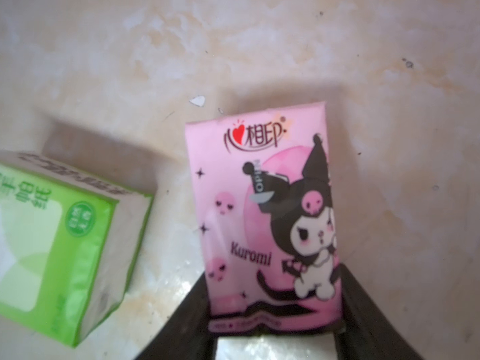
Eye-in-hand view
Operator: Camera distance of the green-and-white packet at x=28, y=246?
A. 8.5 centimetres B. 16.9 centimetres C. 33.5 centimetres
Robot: A
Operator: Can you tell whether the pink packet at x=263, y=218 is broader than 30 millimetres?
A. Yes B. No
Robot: A
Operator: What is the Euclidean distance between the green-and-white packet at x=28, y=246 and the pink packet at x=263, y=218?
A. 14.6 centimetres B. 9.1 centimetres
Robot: B
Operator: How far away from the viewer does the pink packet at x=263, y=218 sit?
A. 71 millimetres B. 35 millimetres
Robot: A
